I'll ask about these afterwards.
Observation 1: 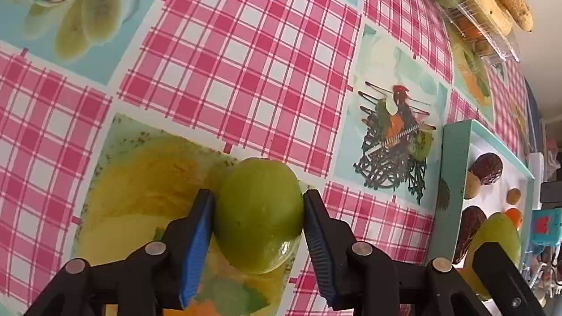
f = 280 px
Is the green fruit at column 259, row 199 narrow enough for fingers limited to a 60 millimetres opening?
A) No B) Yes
B)
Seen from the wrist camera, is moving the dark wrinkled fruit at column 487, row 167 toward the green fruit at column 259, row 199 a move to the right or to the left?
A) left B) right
A)
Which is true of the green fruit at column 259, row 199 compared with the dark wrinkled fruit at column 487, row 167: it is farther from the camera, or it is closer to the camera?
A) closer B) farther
A)
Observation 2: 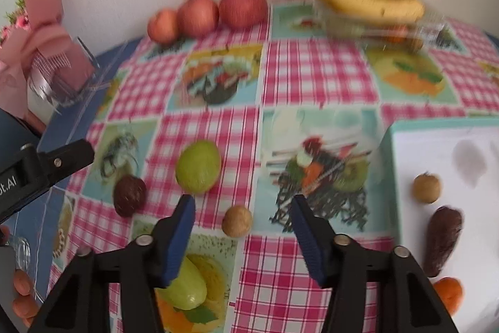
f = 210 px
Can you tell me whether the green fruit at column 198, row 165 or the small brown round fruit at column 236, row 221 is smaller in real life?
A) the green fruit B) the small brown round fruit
B)
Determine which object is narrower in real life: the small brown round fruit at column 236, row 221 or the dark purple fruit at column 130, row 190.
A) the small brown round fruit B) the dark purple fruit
A)
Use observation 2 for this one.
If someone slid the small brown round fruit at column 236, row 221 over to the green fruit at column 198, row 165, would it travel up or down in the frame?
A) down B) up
B)
